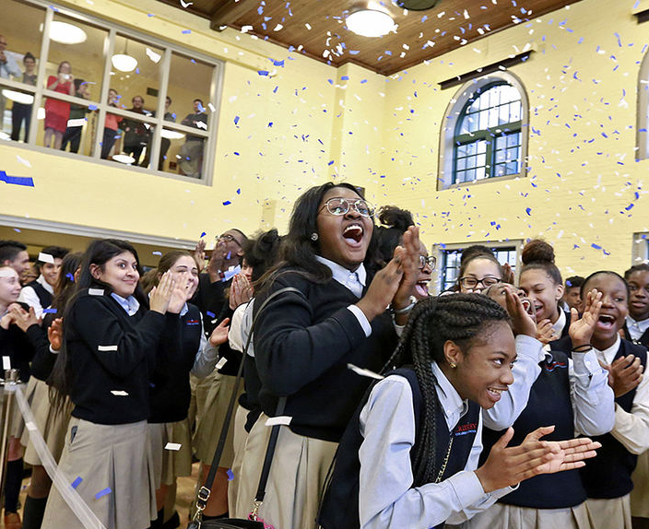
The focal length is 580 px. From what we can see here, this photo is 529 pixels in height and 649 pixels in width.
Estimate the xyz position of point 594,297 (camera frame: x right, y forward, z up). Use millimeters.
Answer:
(808, 1718, -98)

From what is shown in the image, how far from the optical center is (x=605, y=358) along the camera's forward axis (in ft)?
6.62

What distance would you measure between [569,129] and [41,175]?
5844 mm

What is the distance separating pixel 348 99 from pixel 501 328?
7735mm

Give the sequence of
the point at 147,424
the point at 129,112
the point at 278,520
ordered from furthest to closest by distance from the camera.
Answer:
1. the point at 129,112
2. the point at 147,424
3. the point at 278,520

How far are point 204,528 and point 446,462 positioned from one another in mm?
549

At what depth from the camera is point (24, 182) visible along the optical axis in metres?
6.32

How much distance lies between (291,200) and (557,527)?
6.75 m

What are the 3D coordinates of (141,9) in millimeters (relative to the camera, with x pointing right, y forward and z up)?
(-2231, 7102, 3111)

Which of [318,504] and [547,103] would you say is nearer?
[318,504]

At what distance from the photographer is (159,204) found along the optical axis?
23.7ft

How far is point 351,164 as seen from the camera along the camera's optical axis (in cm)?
849

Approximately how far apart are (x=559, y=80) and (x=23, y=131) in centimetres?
601

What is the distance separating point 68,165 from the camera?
665 cm

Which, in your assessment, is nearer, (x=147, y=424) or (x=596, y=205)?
(x=147, y=424)

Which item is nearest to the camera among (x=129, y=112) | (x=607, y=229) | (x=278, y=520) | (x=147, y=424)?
(x=278, y=520)

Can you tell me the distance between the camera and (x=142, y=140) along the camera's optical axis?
286 inches

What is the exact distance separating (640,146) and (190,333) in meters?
5.09

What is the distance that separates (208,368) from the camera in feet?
8.69

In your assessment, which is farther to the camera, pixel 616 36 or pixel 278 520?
pixel 616 36

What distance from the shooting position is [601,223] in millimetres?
5914

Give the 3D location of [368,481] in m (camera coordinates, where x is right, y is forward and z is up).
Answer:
(0.09, 1.14, -0.43)

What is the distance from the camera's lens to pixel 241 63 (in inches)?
307
